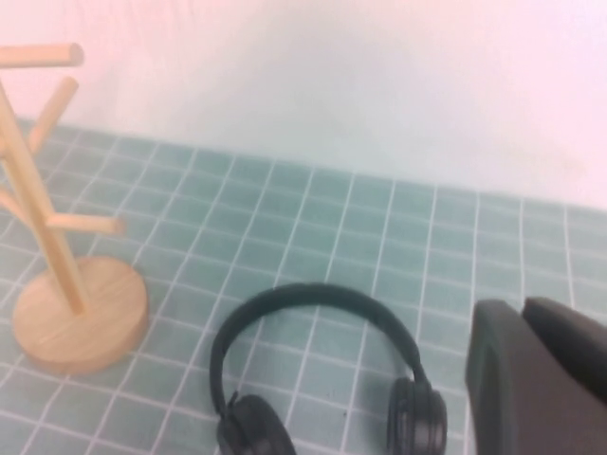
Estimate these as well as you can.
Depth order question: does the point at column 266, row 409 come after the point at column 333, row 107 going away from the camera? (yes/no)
No.

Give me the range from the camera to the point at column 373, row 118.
0.655 m.

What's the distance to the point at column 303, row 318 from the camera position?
0.553 m.

